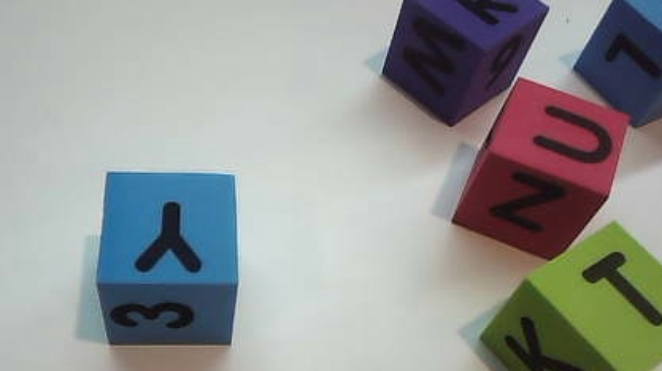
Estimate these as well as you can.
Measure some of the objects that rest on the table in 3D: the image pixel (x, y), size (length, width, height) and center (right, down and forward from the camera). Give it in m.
- blue letter cube: [167, 270]; [0.051, 0.049, 0.051]; [-0.063, 0.032, 0.278] m

